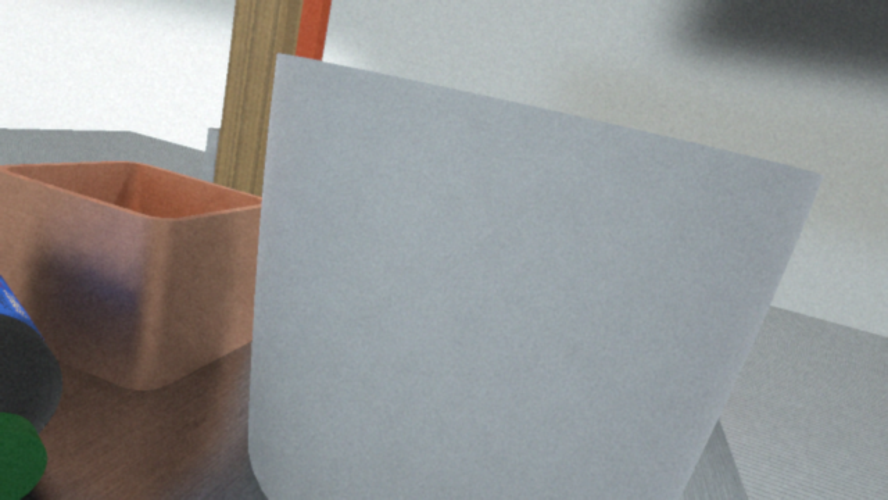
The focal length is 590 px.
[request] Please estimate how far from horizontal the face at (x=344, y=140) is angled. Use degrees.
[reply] 89°.
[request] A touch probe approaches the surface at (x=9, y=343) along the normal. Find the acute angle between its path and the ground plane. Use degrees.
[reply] 51°.
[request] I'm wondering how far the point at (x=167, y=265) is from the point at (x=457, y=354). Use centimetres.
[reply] 18.4 centimeters.
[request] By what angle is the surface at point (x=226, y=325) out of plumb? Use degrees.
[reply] 0°.
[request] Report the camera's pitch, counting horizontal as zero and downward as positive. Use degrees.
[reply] 14°.
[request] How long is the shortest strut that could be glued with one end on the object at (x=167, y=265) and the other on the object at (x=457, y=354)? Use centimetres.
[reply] 3.6 centimeters.
